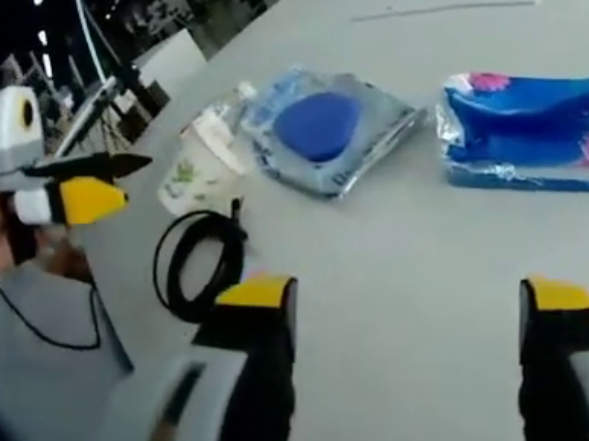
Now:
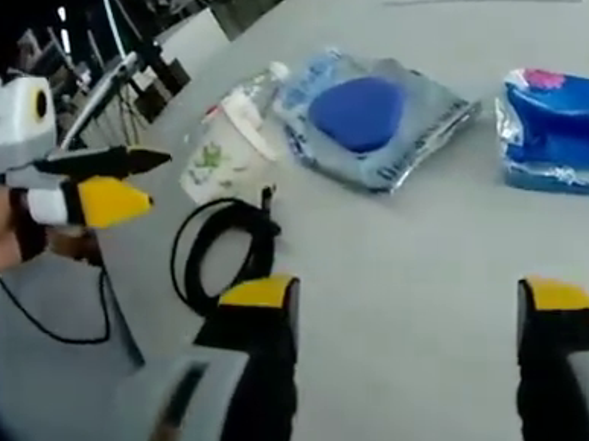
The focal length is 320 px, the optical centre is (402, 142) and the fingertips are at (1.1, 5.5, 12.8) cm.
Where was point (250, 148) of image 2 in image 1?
[220, 164]
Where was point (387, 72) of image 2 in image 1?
[344, 86]
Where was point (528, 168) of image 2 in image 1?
[469, 167]
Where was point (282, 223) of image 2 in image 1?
[249, 231]
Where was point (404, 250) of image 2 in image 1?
[355, 249]
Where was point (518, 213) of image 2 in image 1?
[462, 211]
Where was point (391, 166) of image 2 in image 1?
[343, 172]
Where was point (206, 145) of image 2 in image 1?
[180, 162]
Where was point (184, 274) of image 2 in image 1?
[167, 281]
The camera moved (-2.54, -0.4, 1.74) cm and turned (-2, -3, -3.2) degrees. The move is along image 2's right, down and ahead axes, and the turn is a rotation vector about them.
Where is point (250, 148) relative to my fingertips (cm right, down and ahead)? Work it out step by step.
Match in image 1: (220, 164)
Lens distortion: too large to triangulate
Estimated depth ≈ 25.2 cm
Right of the camera ≈ -13.1 cm
Down from the camera ≈ 0.5 cm
Offset = (right, down, depth) - fingertips = (-13.1, 0.5, 25.2) - (1.1, 5.5, 12.8) = (-14.2, -5.0, 12.4) cm
Between the fingers? no
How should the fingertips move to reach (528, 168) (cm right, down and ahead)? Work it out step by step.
Match in image 1: (469, 167)
Lens distortion: too large to triangulate
Estimated depth ≈ 19.6 cm
Right of the camera ≈ 8.2 cm
Down from the camera ≈ 1.6 cm
Offset = (right, down, depth) - fingertips = (8.2, 1.6, 19.6) - (1.1, 5.5, 12.8) = (7.1, -3.9, 6.8) cm
Between the fingers? no
